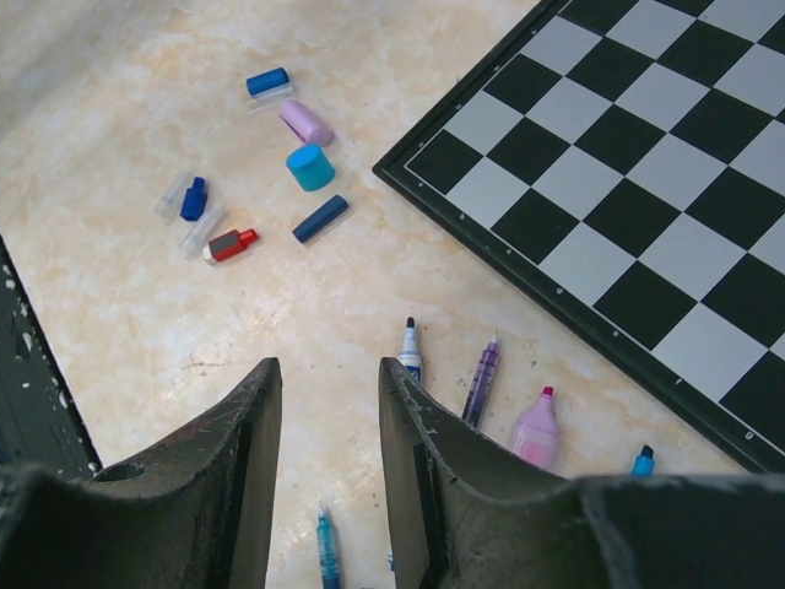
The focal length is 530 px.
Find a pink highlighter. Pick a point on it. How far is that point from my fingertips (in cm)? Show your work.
Where the fingertips would meet: pixel (330, 371), depth ≈ 14.9 cm
Pink highlighter: pixel (534, 441), depth ≈ 27.2 cm
Ahead = object depth - fingertip depth = 27.2 - 14.9 = 12.3 cm
Right of the fingertips ≈ 10.1 cm
Down from the fingertips ≈ 5.3 cm
Total distance = √(ahead² + right² + down²) = √(12.3² + 10.1² + 5.3²) = 16.8 cm
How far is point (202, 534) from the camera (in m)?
0.061
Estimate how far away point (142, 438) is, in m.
0.356
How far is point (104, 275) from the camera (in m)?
0.414
